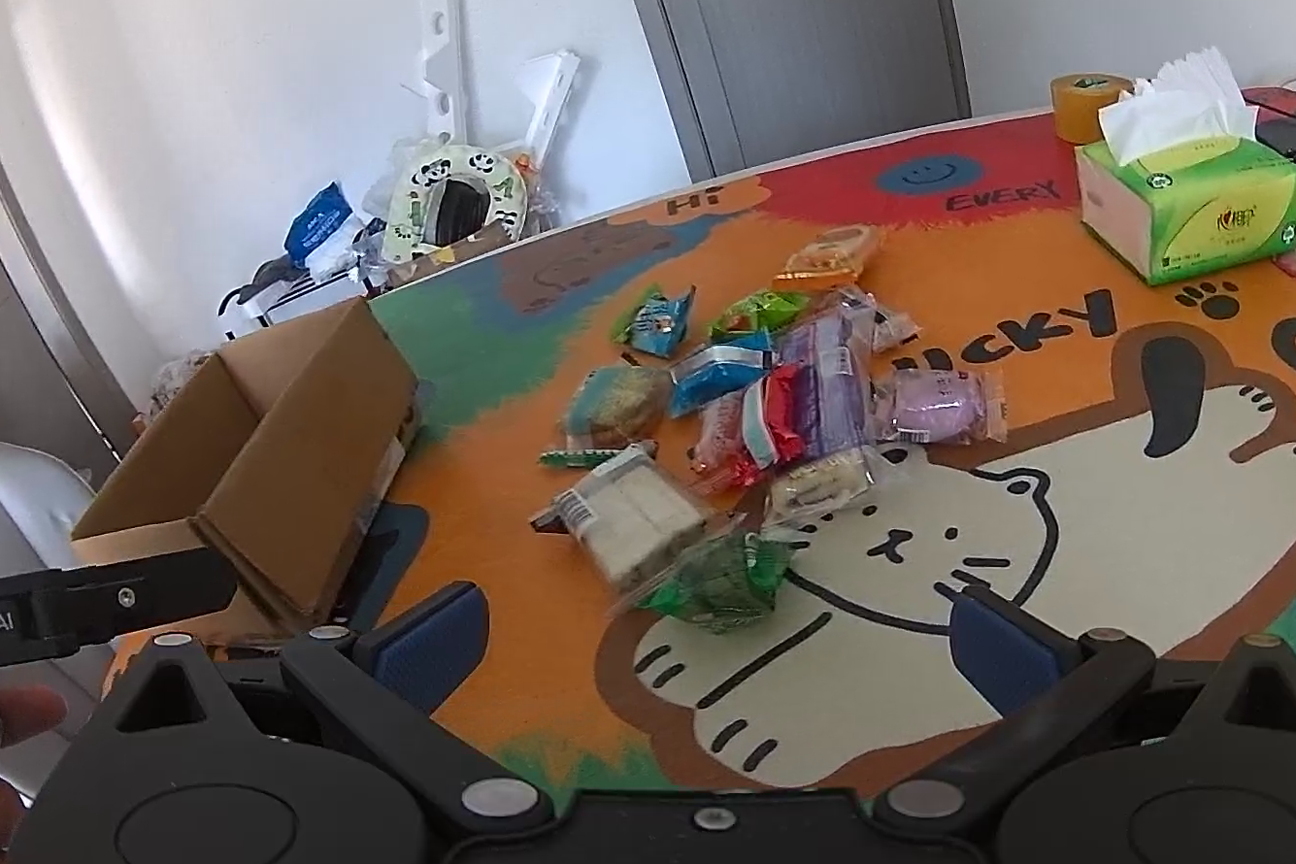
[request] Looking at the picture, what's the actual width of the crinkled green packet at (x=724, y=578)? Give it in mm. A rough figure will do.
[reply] 38
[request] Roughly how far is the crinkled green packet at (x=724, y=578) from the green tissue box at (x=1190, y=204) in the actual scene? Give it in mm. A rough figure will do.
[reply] 322
